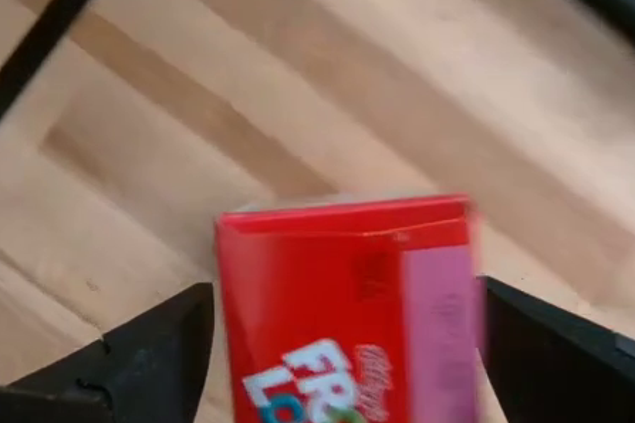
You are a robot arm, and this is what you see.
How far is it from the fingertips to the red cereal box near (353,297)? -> 1.4 inches
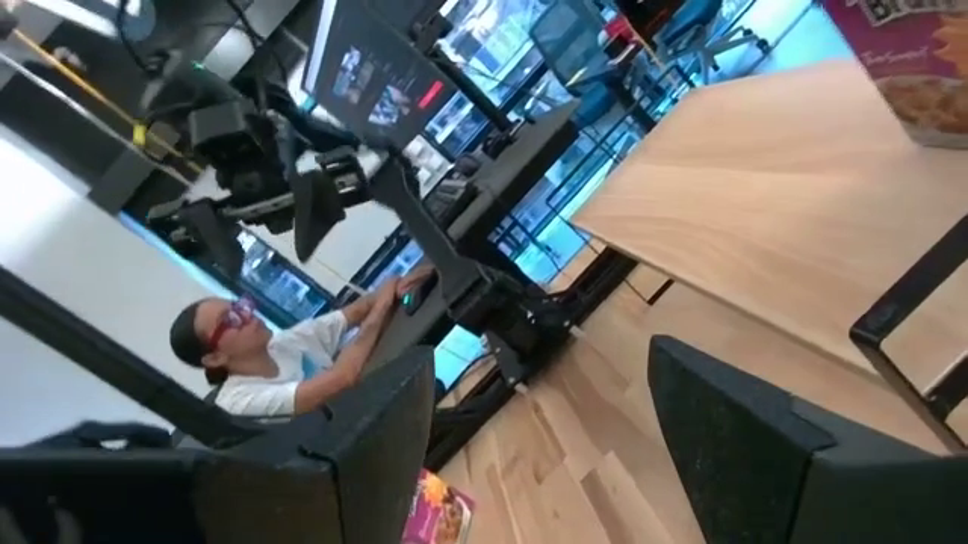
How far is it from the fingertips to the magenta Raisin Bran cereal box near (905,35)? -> 8.0 inches
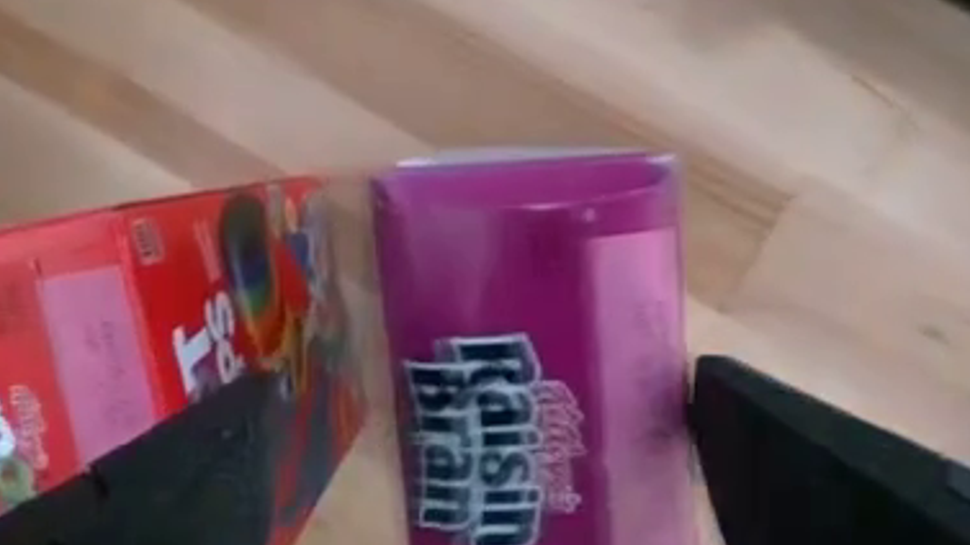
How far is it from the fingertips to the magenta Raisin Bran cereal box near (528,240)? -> 0.8 inches
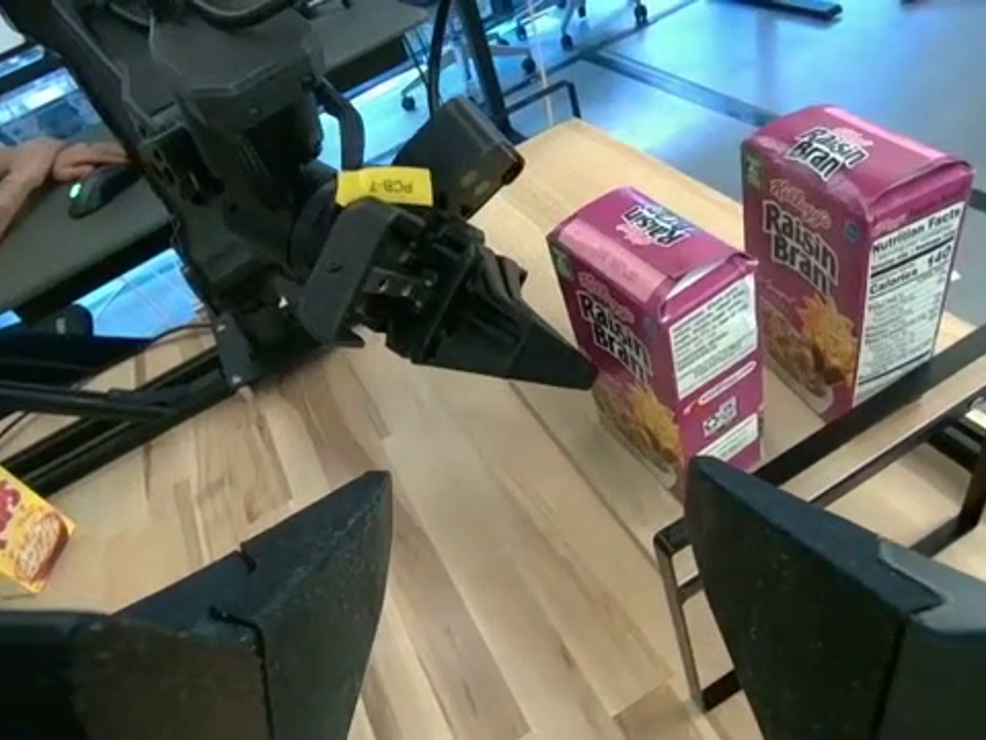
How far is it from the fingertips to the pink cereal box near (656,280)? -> 5.3 inches
